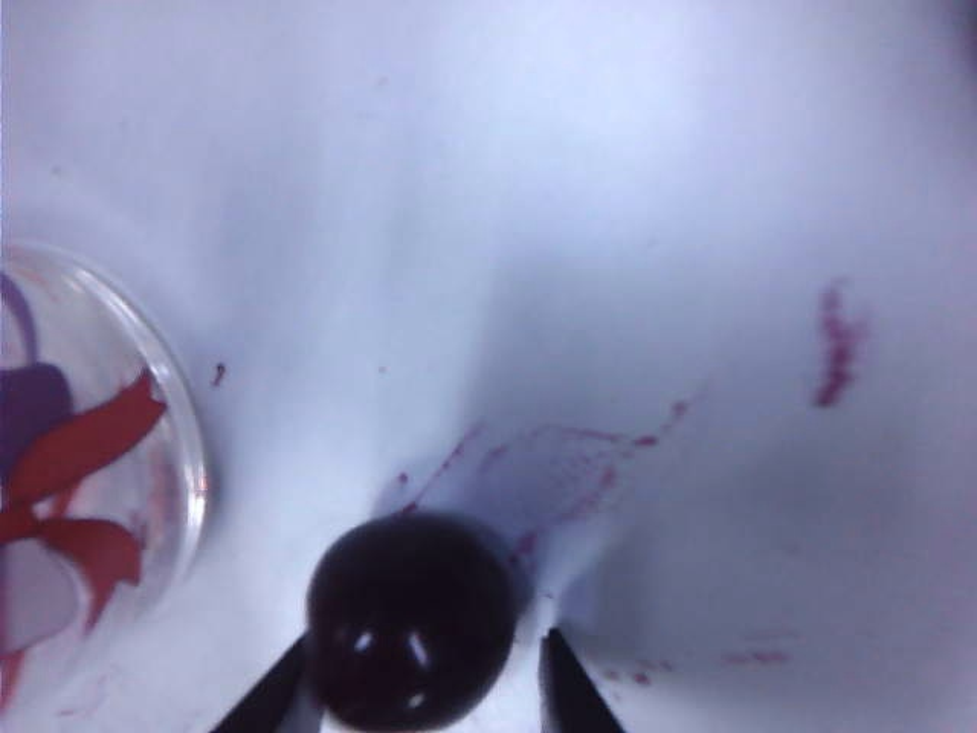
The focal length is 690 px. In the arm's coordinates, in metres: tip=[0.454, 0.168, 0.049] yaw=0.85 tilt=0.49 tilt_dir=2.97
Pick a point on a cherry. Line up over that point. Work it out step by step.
Cherry: pixel (409, 619)
Going straight down, the gripper lands at: (432, 634)
Gap right in the image ≈ 0.000 m
Gap up in the image ≈ 0.005 m
Image right, in the arm's axes = (cos(yaw), sin(yaw)) = (cos(0.85), sin(0.85)) = (0.660, 0.751)
Image up, in the arm's axes = (-sin(yaw), cos(yaw)) = (-0.751, 0.660)
Move = gap right × image right + gap up × image up = 0.000 × (0.660, 0.751) + 0.005 × (-0.751, 0.660) = (-0.004, 0.003) m
New position = tip + move = (0.454, 0.168) + (-0.004, 0.003) = (0.450, 0.171) m
Length of the move = √((-0.004)² + 0.003²) = 0.005 m
Lined up before moving (within 0.02 m)? 0.005 < 0.02, so yes
